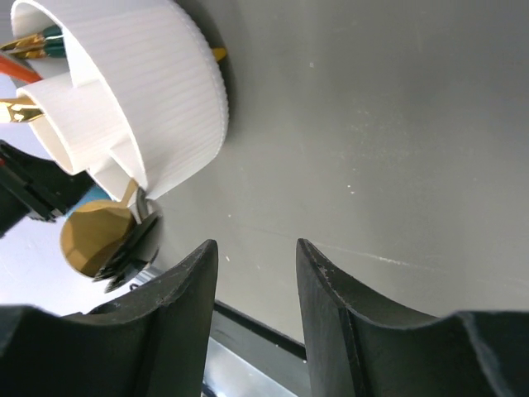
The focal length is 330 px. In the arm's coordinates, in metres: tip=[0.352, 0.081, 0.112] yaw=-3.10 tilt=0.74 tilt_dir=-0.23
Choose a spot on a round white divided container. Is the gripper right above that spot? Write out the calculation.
Round white divided container: pixel (135, 103)
Where the gripper would land: (359, 158)
Gap right in the picture ≈ -0.101 m
Gap up in the picture ≈ 0.036 m
Picture right, in the arm's axes = (cos(yaw), sin(yaw)) = (cos(-3.10), sin(-3.10)) = (-0.999, -0.042)
Picture up, in the arm's axes = (-sin(yaw), cos(yaw)) = (0.042, -0.999)
Move = gap right * picture right + gap up * picture up = -0.101 * (-0.999, -0.042) + 0.036 * (0.042, -0.999) = (0.102, -0.032) m
Target = tip + move = (0.352, 0.081) + (0.102, -0.032) = (0.454, 0.049) m
Length of the move = sqrt(0.102^2 + (-0.032)^2) = 0.107 m
Lined up (within 0.02 m)? 0.107 >= 0.02, so no
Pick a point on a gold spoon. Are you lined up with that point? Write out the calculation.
Gold spoon: pixel (94, 231)
Where the gripper would land: (359, 158)
Gap right in the picture ≈ -0.082 m
Gap up in the picture ≈ -0.015 m
Picture right, in the arm's axes = (cos(yaw), sin(yaw)) = (cos(-3.10), sin(-3.10)) = (-0.999, -0.042)
Picture up, in the arm's axes = (-sin(yaw), cos(yaw)) = (0.042, -0.999)
Move = gap right * picture right + gap up * picture up = -0.082 * (-0.999, -0.042) + (-0.015) * (0.042, -0.999) = (0.081, 0.018) m
Target = tip + move = (0.352, 0.081) + (0.081, 0.018) = (0.433, 0.099) m
Length of the move = sqrt(0.081^2 + 0.018^2) = 0.083 m
Lined up (within 0.02 m)? 0.083 >= 0.02, so no
